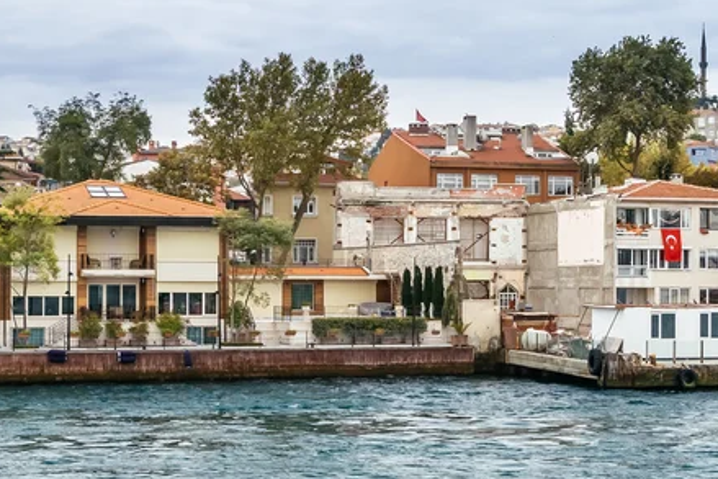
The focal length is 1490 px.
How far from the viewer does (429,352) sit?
6315 centimetres

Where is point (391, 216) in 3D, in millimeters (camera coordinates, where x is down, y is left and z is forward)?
(-1207, -1725, 78843)

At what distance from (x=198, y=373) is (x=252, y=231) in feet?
40.3

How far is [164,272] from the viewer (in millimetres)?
68006

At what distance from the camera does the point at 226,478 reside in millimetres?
36539

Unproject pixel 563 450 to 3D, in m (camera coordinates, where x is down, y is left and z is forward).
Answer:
(5.83, -5.65, 41.24)

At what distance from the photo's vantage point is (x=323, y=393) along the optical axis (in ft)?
182

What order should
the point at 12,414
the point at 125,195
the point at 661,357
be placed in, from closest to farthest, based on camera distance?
1. the point at 12,414
2. the point at 661,357
3. the point at 125,195

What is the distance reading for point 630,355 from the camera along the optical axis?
58750 mm

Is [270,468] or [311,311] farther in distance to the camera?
[311,311]

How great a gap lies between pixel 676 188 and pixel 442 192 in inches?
500

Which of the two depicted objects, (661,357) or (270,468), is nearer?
(270,468)

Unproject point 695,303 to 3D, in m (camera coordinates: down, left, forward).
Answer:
(2.92, -15.42, 68.42)

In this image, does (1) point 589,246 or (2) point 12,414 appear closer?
(2) point 12,414

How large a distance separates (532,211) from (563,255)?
4646 mm

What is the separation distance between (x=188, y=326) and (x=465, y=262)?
58.9 feet

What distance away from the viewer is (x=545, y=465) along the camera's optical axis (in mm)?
38735

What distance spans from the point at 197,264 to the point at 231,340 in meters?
6.62

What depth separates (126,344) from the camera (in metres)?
61.3

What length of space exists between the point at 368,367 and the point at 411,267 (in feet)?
46.3

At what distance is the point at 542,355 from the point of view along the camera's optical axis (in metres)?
63.1

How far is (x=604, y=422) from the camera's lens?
47532 millimetres

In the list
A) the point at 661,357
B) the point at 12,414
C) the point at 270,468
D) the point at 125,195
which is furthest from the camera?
the point at 125,195
